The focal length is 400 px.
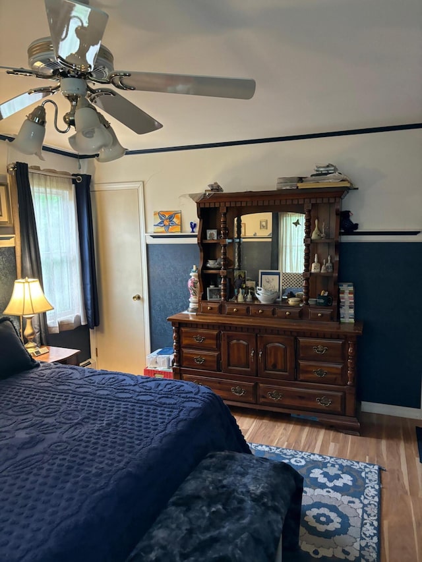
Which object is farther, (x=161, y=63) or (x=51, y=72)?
(x=161, y=63)

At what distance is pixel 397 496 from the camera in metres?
2.48

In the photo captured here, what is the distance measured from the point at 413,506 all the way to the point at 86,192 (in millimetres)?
3773

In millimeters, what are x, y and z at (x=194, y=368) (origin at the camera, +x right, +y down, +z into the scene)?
(-152, 794, 3660)

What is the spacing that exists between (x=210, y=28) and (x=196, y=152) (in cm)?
225

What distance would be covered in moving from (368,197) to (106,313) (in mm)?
2904

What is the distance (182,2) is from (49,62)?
0.54 meters

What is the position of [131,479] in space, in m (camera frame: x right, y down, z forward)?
(-0.31, 0.77, 1.57)

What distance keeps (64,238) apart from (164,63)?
245cm

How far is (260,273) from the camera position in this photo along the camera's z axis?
3.73 m

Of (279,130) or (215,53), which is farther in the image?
(279,130)

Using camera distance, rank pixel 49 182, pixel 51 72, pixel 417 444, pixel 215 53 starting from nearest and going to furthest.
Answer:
pixel 51 72
pixel 215 53
pixel 417 444
pixel 49 182

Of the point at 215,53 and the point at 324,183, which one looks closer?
the point at 215,53

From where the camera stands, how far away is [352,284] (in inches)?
136

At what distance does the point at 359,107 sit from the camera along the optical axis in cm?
278

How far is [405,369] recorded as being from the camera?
11.2 ft

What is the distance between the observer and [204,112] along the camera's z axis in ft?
9.43

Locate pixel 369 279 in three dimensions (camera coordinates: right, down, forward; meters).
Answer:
(1.36, -0.01, 3.46)

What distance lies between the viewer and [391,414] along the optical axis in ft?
11.5

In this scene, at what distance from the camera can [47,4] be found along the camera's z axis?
100 cm

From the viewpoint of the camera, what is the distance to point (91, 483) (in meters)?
1.51

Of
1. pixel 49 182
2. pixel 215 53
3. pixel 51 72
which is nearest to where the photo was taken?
pixel 51 72

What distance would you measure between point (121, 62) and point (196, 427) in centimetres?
187
